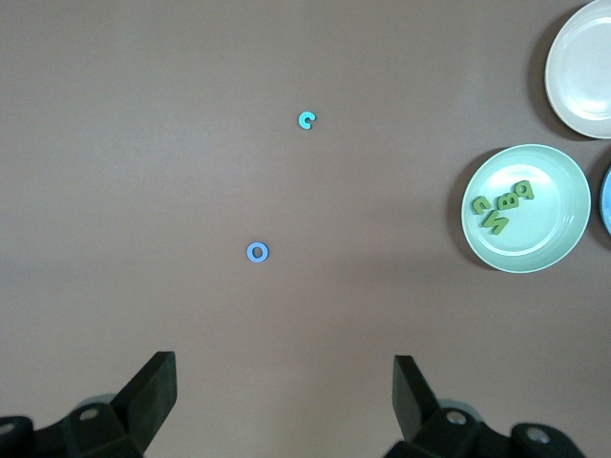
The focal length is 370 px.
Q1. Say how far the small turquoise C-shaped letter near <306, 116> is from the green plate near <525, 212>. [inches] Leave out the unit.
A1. 14.8

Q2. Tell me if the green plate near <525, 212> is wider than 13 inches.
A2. nope

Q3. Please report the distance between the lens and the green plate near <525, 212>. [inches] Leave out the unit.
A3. 22.9

